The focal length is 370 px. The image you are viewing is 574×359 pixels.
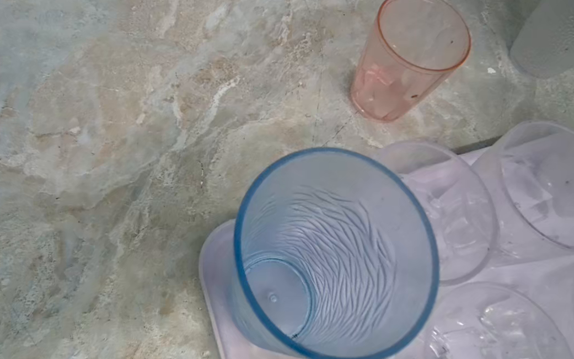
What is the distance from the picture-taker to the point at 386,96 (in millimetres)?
327

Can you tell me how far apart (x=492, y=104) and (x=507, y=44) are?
0.08 metres

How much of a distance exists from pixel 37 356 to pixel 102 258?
0.238 ft

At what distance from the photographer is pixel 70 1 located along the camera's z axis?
34.6 cm

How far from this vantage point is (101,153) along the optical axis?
11.50 inches

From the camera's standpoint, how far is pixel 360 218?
0.623ft

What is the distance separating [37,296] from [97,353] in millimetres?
59

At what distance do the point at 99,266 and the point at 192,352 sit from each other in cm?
9.0

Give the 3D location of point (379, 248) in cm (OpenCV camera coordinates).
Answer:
(4.3, 3.2, 18.6)

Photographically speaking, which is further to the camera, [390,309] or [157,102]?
[157,102]

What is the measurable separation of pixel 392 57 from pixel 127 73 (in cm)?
22.3

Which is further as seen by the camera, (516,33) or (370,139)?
(516,33)

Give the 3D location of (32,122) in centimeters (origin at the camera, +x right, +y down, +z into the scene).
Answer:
(-21.2, -4.4, 28.9)

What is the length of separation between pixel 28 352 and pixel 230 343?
0.14m

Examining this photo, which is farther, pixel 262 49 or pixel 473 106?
pixel 473 106

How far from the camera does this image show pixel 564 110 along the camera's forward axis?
423mm

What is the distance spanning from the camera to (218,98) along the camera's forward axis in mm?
337

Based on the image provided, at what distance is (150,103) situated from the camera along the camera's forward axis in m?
0.32

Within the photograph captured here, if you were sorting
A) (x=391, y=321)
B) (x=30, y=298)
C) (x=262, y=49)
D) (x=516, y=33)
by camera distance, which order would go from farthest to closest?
(x=516, y=33) → (x=262, y=49) → (x=30, y=298) → (x=391, y=321)

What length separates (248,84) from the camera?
350mm

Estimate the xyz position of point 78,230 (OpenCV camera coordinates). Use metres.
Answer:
(-0.159, 0.036, 0.264)

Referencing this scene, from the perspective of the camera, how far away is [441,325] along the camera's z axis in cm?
29.3

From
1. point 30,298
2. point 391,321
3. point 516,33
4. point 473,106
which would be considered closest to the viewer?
point 391,321
